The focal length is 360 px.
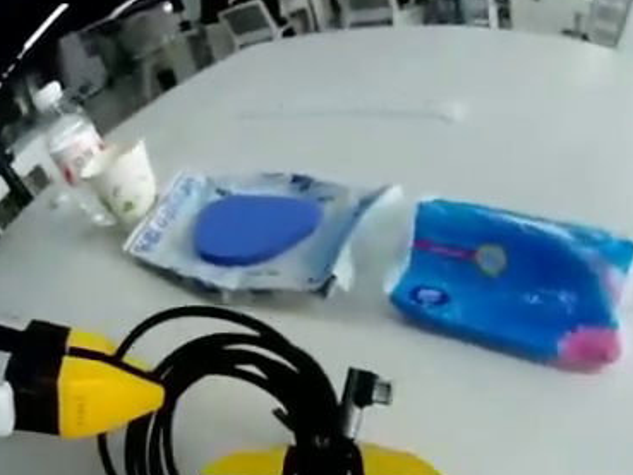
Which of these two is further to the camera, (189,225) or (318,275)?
(189,225)

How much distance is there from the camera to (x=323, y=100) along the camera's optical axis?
469 mm

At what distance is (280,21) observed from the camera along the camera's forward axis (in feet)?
9.047

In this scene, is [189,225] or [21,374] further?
[189,225]

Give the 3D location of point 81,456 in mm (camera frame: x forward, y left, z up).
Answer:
(161, 151, -132)

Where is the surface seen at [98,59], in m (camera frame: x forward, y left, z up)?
(3.853, 2.912, 2.539)

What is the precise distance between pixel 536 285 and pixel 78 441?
29.7 cm

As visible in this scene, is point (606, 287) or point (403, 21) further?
point (403, 21)

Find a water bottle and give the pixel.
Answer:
[71,139]

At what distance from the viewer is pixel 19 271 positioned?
37.1cm

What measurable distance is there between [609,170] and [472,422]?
0.266m

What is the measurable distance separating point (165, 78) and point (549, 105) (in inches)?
187.97

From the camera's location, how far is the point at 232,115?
20.44 inches

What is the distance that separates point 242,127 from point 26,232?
407 mm

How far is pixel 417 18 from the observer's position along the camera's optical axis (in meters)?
2.284

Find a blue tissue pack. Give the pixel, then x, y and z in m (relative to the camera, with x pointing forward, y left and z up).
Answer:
(518, 278), at (0.177, -0.112, -0.020)

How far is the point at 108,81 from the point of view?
13.395 feet

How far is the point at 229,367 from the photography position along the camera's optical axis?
5.67 inches

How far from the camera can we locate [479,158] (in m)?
0.290
